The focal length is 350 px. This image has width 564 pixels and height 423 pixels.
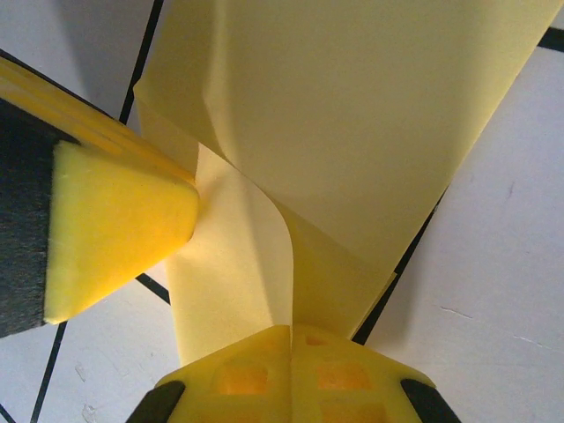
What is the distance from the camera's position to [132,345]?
4.78 inches

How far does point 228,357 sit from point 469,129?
71 millimetres

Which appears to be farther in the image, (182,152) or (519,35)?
(182,152)

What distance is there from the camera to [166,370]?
11.5 centimetres

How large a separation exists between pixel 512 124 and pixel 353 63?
1.50 inches

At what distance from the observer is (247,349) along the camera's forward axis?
0.076 metres

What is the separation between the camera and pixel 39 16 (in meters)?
0.136

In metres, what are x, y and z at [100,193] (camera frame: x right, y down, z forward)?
(-0.033, -0.004, 0.063)

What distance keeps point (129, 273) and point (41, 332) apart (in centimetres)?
10.1

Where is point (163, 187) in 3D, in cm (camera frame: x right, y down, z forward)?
(-2.7, -0.6, 7.8)

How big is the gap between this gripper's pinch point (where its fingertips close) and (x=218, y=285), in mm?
26

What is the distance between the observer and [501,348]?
0.245 ft

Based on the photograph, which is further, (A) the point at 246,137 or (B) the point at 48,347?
(B) the point at 48,347

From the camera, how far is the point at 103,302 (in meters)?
0.127

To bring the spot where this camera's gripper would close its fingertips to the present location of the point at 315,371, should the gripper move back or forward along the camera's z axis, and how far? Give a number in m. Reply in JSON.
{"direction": "back", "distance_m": 0.026}

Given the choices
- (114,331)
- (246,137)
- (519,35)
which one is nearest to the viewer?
(519,35)

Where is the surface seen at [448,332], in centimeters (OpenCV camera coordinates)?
(3.8, 2.7, 7.9)

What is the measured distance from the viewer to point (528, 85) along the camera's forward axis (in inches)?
2.78

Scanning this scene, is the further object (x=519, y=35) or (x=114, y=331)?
(x=114, y=331)

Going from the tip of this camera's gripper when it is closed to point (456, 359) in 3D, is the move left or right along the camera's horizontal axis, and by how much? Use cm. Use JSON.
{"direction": "right", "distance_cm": 3.8}

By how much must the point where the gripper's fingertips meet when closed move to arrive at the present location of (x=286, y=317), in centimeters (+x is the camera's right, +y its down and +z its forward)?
(-0.1, -0.7, 0.0)

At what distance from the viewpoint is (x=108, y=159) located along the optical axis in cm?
6.4

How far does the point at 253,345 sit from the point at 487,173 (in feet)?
0.209

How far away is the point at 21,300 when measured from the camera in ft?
0.202

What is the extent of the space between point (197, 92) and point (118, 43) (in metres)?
0.040

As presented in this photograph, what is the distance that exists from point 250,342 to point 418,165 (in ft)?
0.183

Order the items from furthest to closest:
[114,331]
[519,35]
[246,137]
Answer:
[114,331] → [246,137] → [519,35]
